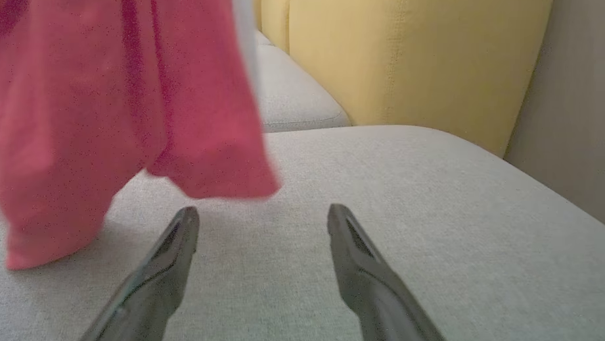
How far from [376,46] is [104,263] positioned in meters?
0.594

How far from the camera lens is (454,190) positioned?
1.150 ft

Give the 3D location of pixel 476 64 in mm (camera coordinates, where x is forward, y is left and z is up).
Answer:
(633, -309, 189)

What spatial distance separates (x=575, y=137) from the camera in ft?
2.065

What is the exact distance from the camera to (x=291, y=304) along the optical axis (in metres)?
0.216

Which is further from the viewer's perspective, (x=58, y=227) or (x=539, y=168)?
(x=539, y=168)

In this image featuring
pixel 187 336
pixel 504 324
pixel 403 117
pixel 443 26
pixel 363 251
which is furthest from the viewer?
pixel 403 117

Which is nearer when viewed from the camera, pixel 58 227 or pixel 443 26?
pixel 58 227

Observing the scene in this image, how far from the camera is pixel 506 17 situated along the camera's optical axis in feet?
1.984

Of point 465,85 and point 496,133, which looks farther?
point 496,133

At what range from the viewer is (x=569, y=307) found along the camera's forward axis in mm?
229

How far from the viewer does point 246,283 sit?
0.226 meters

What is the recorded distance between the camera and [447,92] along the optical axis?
0.650m

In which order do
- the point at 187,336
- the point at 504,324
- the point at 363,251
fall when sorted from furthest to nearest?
1. the point at 504,324
2. the point at 187,336
3. the point at 363,251

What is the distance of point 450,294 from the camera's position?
23.1cm

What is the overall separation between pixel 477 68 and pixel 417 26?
0.140m

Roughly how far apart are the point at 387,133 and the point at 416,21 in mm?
226

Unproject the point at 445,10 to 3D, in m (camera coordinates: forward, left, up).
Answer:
(0.584, -0.234, 0.264)

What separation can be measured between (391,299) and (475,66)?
0.668 m

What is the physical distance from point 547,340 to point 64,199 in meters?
0.313

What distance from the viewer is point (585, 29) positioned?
1.955 feet

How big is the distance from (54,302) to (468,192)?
37.8 centimetres

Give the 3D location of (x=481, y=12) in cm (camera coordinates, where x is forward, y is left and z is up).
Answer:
(59.3, -29.8, 26.4)
